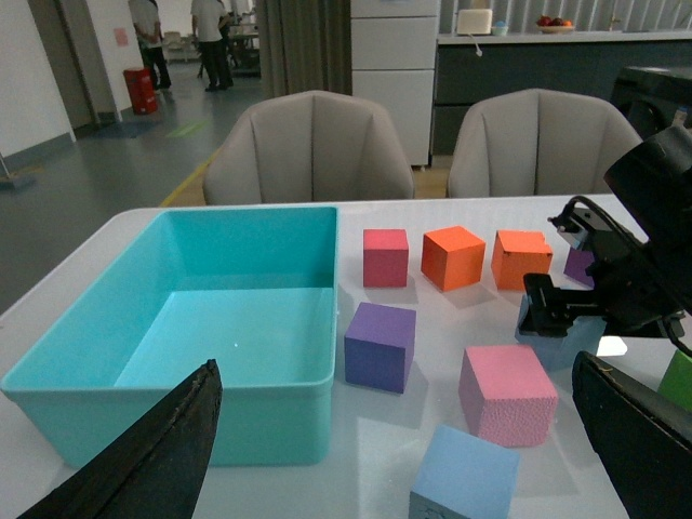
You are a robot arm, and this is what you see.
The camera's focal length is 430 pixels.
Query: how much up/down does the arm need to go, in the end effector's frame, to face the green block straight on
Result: Down 21 centimetres.
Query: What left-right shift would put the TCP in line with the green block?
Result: Right 28 centimetres.
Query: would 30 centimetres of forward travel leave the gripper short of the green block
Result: Nope.
